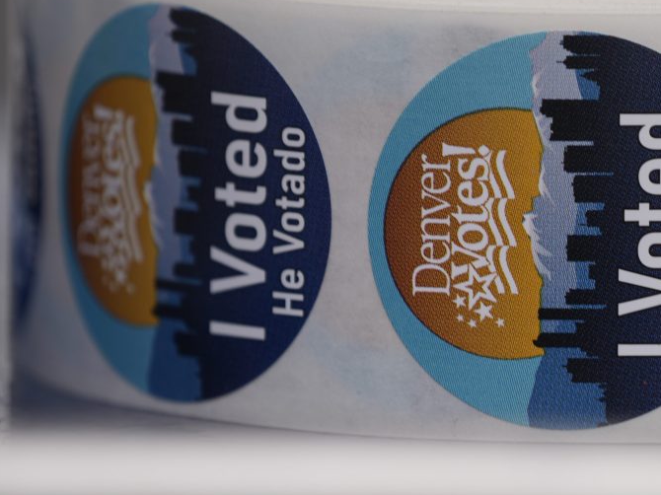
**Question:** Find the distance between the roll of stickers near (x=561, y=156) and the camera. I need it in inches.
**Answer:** Approximately 11.8 inches

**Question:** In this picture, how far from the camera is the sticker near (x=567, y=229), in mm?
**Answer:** Approximately 301 millimetres

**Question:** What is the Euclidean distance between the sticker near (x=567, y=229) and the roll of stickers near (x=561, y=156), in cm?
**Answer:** Approximately 0.7 centimetres

